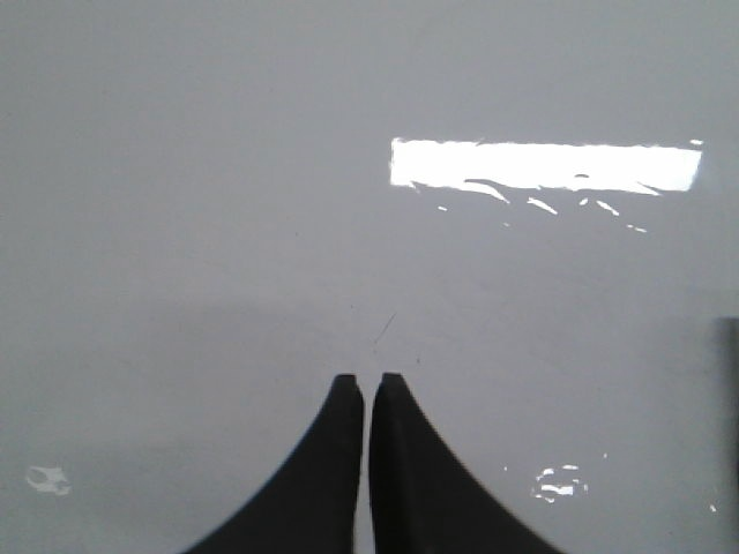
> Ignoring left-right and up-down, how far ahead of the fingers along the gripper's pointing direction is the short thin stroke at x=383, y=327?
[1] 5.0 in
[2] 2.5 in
[1]
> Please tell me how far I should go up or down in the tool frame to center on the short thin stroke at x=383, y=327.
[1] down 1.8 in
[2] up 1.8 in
[1]
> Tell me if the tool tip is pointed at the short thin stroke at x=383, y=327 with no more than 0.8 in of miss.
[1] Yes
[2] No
[2]
